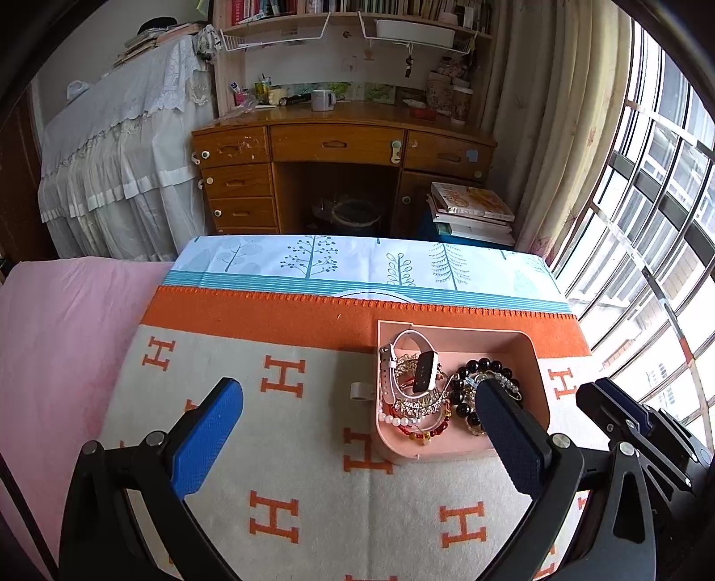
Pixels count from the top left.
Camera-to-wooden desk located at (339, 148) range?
88.0 centimeters
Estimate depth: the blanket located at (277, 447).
22.7 centimeters
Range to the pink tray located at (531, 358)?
25.2 centimeters
